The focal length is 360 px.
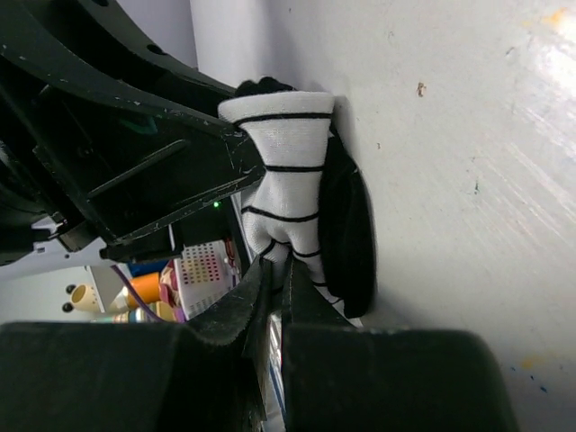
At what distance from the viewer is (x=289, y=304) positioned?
8.8 centimetres

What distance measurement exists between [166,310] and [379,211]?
0.772m

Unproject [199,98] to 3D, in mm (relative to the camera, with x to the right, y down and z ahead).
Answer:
(-38, -46, 141)

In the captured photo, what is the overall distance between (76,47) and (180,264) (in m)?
0.653

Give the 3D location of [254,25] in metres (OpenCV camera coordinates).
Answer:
(-0.021, -0.095, 0.177)

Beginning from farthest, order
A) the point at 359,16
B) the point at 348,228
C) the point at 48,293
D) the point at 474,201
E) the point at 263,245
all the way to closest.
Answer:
the point at 48,293, the point at 263,245, the point at 348,228, the point at 359,16, the point at 474,201

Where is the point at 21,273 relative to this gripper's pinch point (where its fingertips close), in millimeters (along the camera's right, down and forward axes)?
(-298, 47, 238)

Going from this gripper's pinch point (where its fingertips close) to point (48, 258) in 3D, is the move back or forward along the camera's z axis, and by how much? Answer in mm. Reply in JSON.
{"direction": "forward", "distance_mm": 242}

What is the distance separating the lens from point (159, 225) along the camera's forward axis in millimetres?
144

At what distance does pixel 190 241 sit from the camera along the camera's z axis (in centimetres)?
45.4

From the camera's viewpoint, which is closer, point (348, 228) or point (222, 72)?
point (348, 228)

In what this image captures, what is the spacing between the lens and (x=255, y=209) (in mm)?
131

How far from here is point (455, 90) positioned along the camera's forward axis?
63 millimetres

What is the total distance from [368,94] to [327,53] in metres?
0.027

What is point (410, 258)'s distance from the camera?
0.088 meters

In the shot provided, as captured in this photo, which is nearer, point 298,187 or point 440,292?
point 440,292

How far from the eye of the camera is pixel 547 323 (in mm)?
55

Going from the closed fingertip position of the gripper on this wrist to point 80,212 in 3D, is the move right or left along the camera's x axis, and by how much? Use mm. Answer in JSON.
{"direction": "left", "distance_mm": 85}

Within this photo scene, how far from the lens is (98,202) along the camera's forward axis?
0.457 feet

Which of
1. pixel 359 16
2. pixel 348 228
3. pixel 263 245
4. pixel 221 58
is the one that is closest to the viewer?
pixel 359 16

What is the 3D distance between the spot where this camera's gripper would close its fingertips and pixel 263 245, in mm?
18

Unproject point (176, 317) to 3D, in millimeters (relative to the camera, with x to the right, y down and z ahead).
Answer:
(-257, 223, 764)

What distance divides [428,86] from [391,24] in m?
0.018

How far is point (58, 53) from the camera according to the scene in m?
0.120

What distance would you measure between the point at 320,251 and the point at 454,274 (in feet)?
0.201

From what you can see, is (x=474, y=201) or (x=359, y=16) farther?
(x=359, y=16)

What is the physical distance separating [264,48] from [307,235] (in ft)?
0.325
